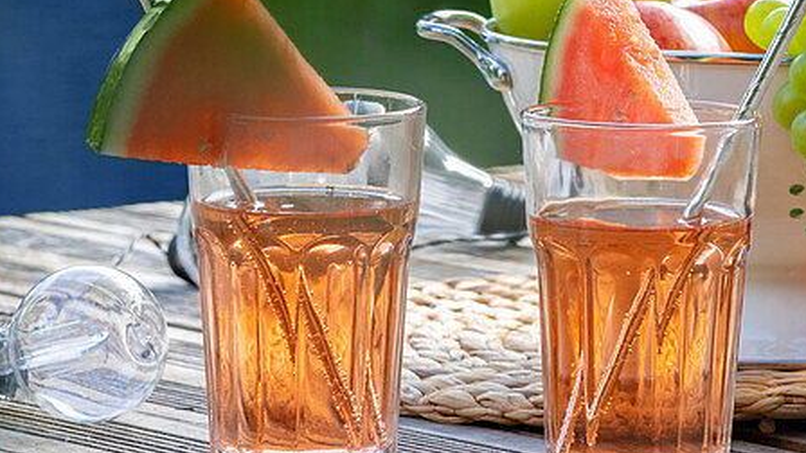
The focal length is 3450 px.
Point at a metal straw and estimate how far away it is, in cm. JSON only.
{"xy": [758, 83], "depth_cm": 140.4}
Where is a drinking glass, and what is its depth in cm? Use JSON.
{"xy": [310, 293], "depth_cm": 135.1}
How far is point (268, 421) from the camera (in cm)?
136.5
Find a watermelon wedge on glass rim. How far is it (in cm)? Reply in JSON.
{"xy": [218, 85], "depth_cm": 127.6}
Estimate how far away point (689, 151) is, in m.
1.355
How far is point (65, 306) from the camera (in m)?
1.424
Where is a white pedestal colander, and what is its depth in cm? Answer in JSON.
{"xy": [792, 214], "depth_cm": 152.4}
